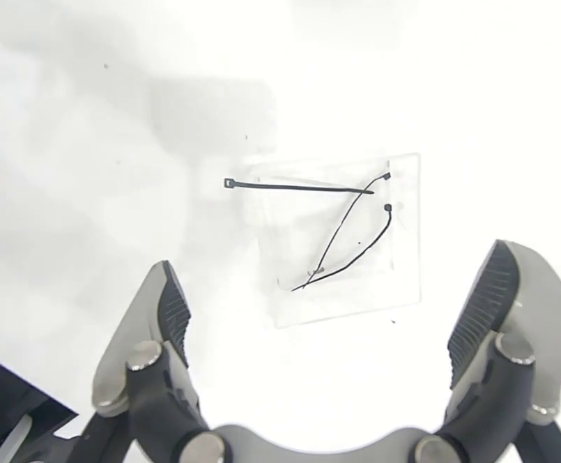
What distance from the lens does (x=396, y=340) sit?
0.779 ft

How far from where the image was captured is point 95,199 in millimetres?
206

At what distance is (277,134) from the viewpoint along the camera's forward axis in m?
0.193

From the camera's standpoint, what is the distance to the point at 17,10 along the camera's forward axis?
17.9 centimetres

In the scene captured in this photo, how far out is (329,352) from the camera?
24.0 cm

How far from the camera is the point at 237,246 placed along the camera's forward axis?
0.704ft

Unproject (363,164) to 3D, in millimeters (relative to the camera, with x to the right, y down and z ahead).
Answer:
(55, -43, 197)

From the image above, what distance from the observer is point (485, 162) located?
0.195 m

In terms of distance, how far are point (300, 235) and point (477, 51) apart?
0.157 m

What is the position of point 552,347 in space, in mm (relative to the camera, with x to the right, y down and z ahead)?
(64, 28, 64)

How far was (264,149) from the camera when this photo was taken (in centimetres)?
19.6

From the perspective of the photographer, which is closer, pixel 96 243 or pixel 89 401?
pixel 96 243

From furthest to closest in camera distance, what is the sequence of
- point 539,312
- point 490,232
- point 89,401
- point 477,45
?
point 89,401 → point 490,232 → point 477,45 → point 539,312

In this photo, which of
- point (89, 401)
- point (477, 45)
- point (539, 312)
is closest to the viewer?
point (539, 312)

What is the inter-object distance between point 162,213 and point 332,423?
222 millimetres

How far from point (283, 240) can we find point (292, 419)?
16.2cm

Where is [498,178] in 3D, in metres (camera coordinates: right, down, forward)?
(0.153, -0.037, 0.198)

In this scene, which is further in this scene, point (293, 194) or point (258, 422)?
point (258, 422)

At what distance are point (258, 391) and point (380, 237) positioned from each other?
0.158 m

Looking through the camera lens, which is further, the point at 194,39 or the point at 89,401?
the point at 89,401

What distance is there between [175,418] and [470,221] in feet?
0.711

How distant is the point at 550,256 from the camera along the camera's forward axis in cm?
21.5

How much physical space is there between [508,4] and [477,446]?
22.9cm
